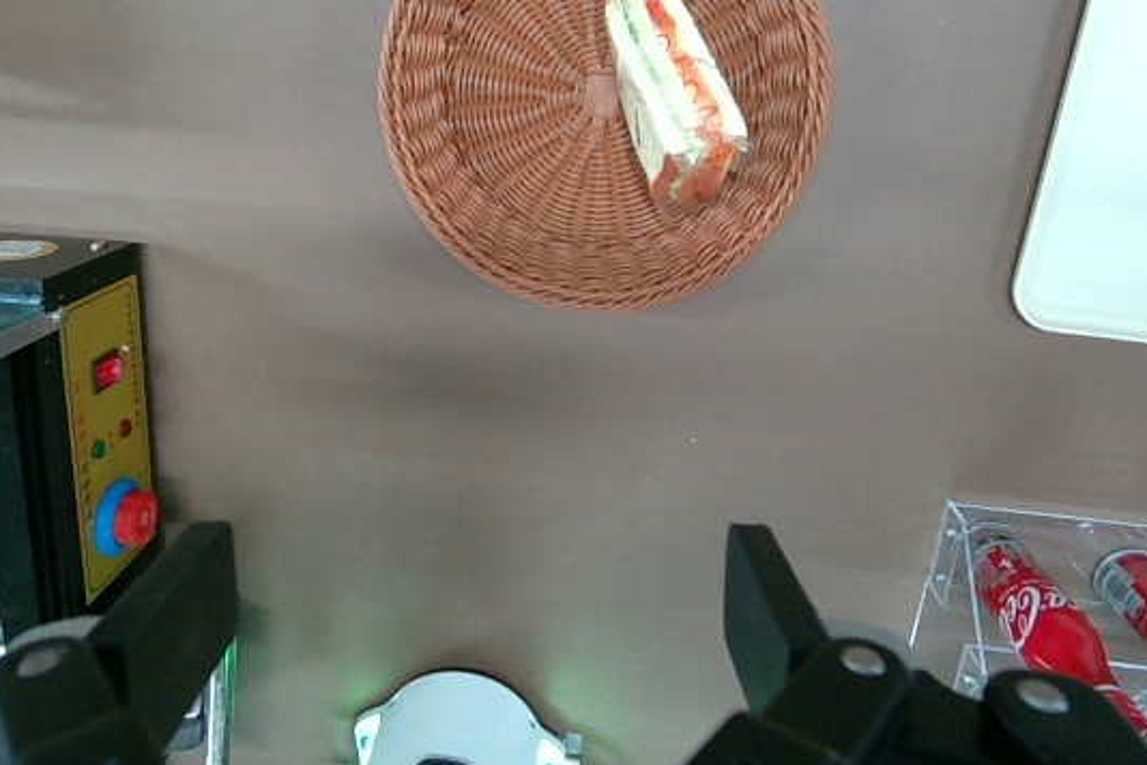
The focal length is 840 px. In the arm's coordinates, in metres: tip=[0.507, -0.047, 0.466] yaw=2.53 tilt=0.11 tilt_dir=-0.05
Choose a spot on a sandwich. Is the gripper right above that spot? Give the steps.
Sandwich: at (677, 95)
Spot straight below the gripper: (586, 203)
Error right in the image ≈ 0.058 m
Error up in the image ≈ 0.077 m
Image right, in the arm's axes = (cos(yaw), sin(yaw)) = (cos(2.53), sin(2.53)) = (-0.819, 0.574)
Image up, in the arm's axes = (-sin(yaw), cos(yaw)) = (-0.574, -0.819)
Move = error right × image right + error up × image up = 0.058 × (-0.819, 0.574) + 0.077 × (-0.574, -0.819) = (-0.092, -0.030) m
Goal = tip + move = (0.507, -0.047) + (-0.092, -0.030) = (0.415, -0.077) m
Distance to move = √((-0.092)² + (-0.030)²) = 0.097 m
Lined up (within 0.02 m)? 0.097 ≥ 0.02, so no
